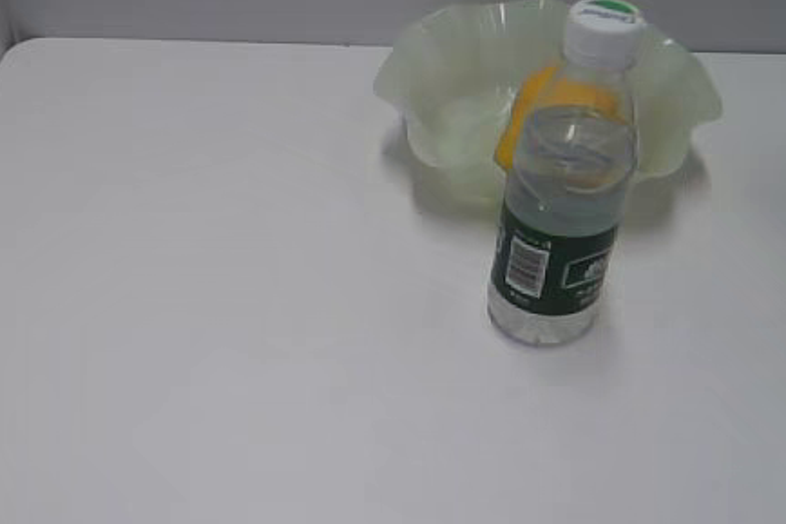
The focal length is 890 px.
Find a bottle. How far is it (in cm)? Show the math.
Position in the image: (575, 153)
Edges: (513, 156), (627, 186)
Apparent span = √((627 - 513)² + (186 - 156)²) = 118 px
True span ≈ 5.4 cm
Depth = focal length × true span / apparent span = 890 × 5.4 / 118 = 40.7 cm
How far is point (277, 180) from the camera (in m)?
0.576
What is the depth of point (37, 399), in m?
0.451
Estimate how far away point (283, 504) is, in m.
0.409
